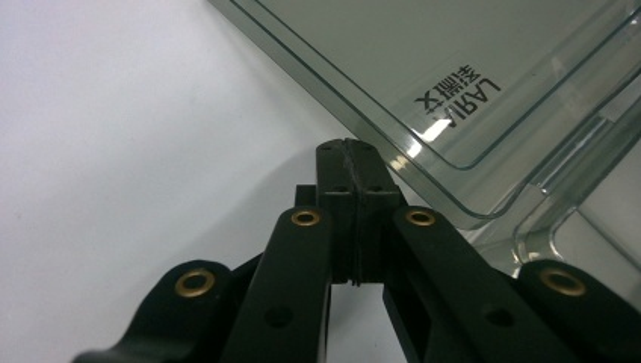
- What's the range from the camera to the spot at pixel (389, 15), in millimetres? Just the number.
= 138
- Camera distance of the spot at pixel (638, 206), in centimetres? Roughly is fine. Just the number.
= 11
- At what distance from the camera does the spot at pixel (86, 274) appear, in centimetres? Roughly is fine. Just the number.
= 10
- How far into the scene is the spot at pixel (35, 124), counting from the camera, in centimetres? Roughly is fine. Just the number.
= 11
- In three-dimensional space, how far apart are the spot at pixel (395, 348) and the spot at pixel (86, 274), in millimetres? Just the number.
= 93
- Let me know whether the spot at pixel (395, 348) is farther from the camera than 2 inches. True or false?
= true
